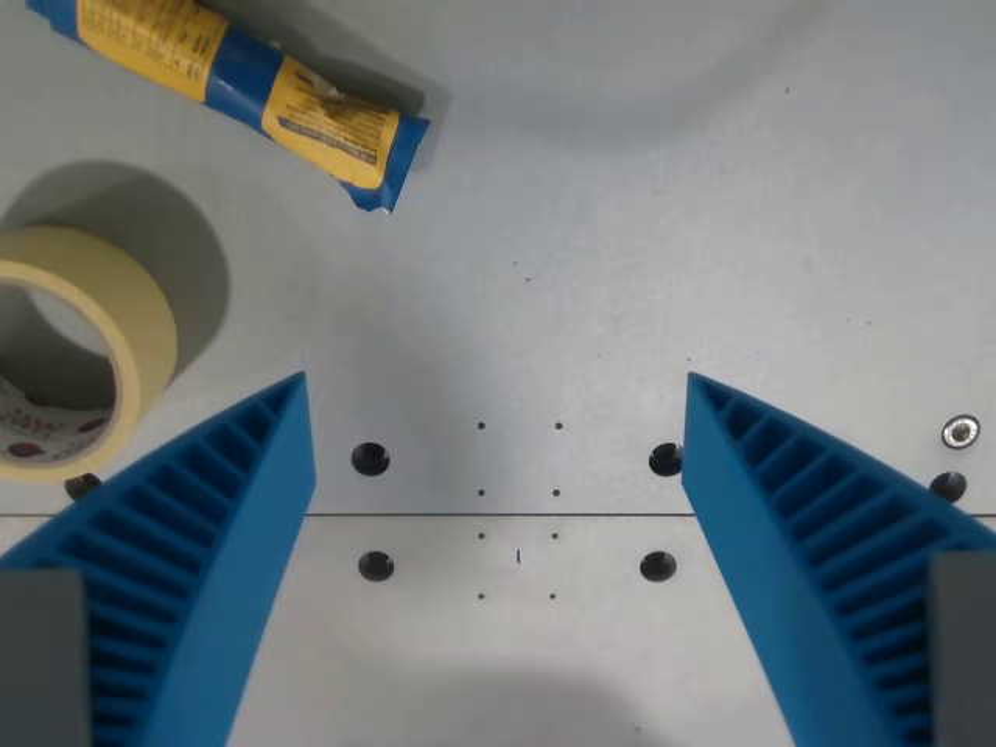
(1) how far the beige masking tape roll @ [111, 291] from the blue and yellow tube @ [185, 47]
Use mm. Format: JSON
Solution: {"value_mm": 99}
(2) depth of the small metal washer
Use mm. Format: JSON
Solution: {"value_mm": 439}
